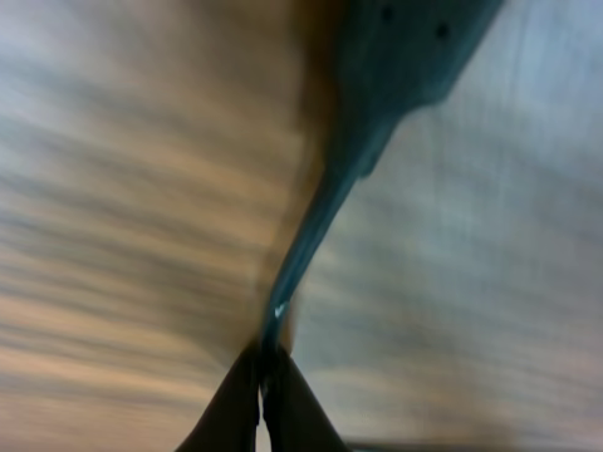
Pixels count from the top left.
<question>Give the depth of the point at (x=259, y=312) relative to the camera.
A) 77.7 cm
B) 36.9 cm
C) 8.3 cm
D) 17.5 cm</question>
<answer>C) 8.3 cm</answer>
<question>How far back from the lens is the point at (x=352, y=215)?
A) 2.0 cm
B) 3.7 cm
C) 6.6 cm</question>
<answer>C) 6.6 cm</answer>
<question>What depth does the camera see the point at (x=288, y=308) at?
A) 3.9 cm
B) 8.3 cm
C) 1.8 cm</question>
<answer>B) 8.3 cm</answer>
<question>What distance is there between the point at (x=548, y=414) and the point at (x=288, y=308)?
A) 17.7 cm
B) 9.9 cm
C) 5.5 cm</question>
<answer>B) 9.9 cm</answer>
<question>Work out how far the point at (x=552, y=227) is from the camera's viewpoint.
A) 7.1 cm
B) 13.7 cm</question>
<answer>A) 7.1 cm</answer>
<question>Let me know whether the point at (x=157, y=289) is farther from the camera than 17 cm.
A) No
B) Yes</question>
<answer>A) No</answer>
